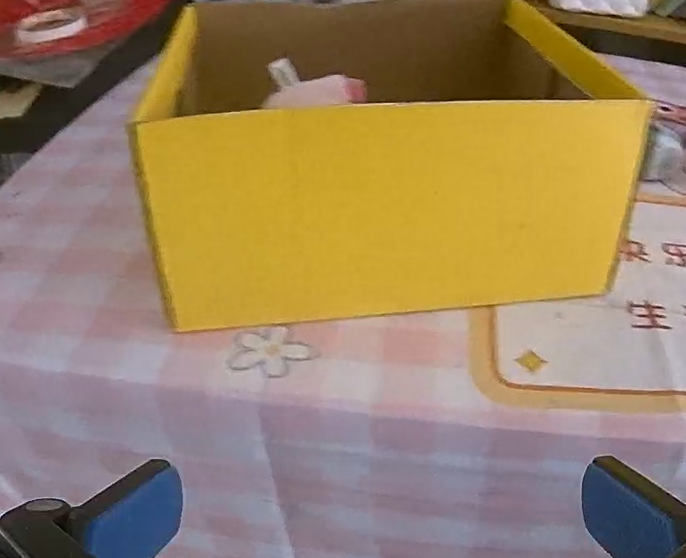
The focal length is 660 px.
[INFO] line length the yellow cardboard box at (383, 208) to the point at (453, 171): 3.6 cm
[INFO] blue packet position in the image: no blue packet in this image
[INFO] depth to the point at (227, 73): 46.8 cm
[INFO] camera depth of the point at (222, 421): 31.4 cm
